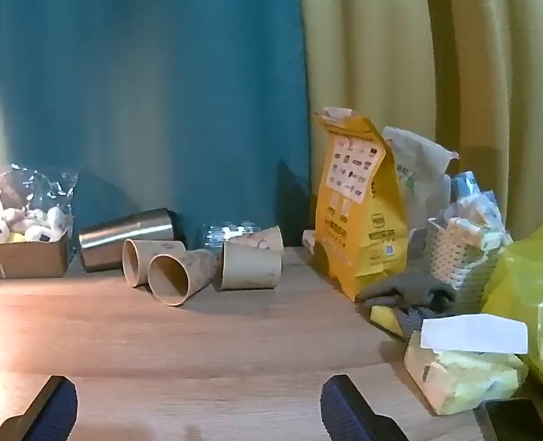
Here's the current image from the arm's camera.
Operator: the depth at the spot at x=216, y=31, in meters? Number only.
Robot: 0.562
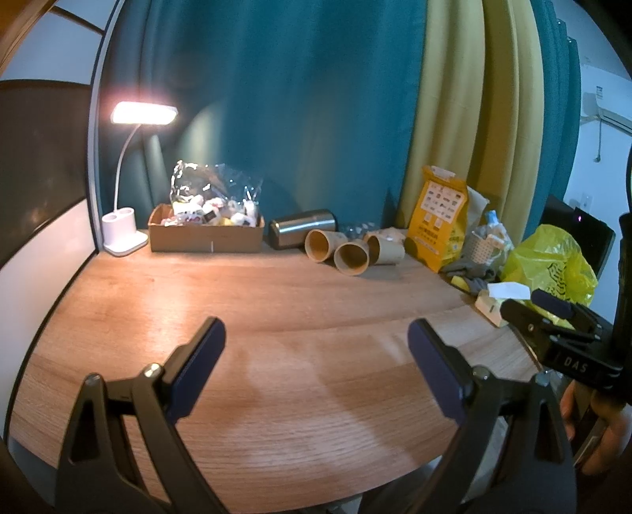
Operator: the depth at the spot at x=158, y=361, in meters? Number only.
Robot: 0.237
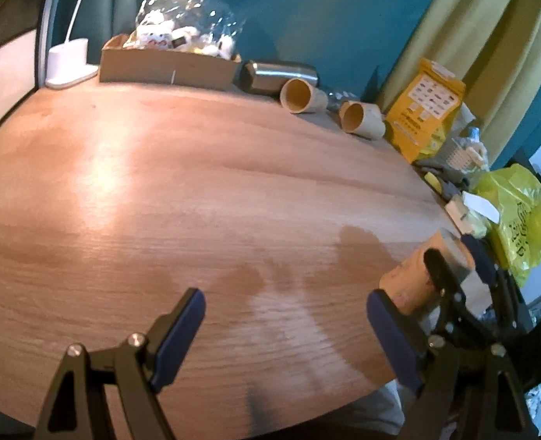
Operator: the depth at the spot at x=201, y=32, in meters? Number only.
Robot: 0.336
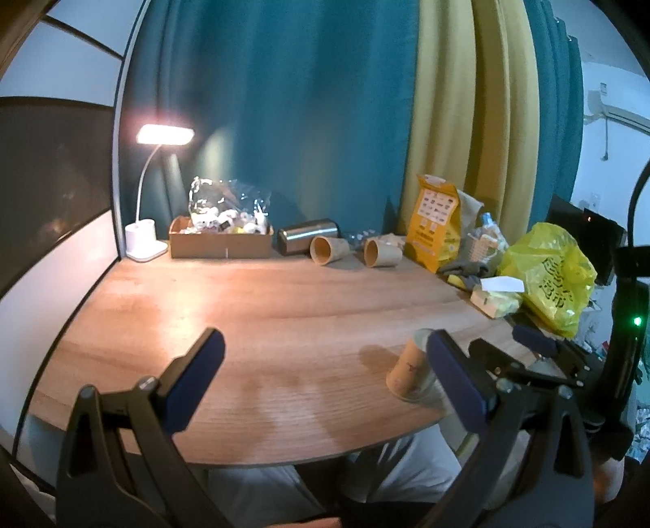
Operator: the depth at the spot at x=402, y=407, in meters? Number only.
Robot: 0.271
